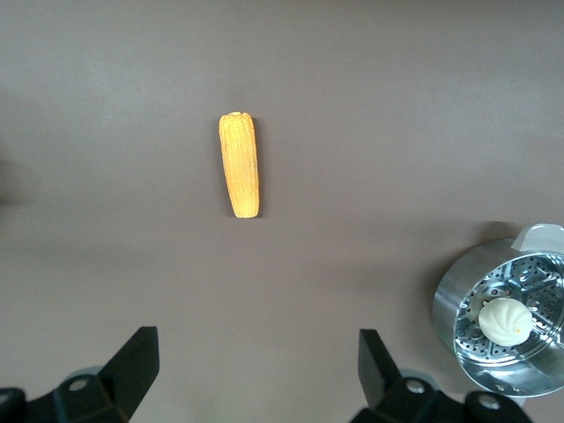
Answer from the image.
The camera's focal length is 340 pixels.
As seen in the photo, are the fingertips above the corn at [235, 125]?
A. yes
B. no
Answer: B
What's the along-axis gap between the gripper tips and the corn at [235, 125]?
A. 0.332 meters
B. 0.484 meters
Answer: A
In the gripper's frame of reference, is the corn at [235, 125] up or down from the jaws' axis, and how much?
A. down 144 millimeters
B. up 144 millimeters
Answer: B
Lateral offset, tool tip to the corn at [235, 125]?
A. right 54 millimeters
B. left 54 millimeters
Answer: B
